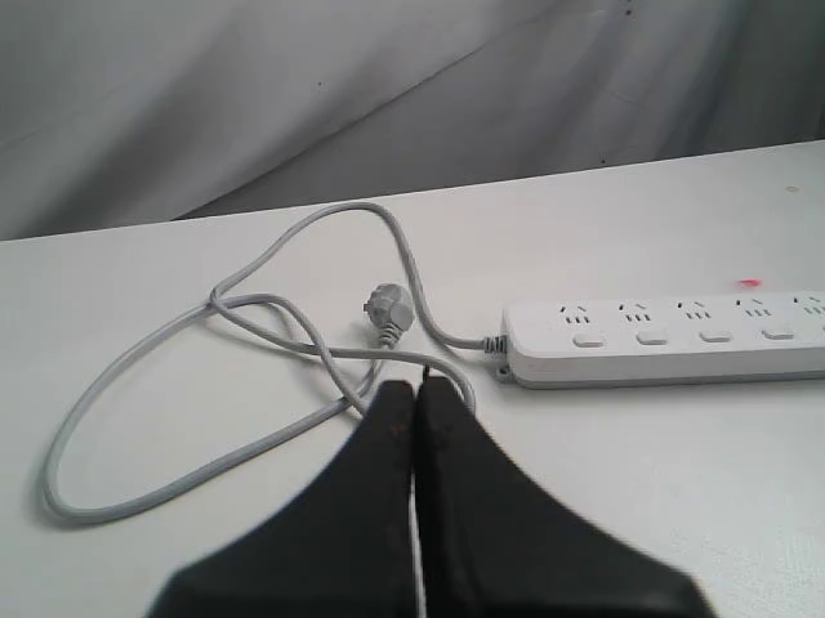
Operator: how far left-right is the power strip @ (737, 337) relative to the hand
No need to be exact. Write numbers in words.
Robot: Twenty-one centimetres to the right.
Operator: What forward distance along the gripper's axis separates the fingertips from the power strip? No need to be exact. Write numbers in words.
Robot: Twenty-eight centimetres.
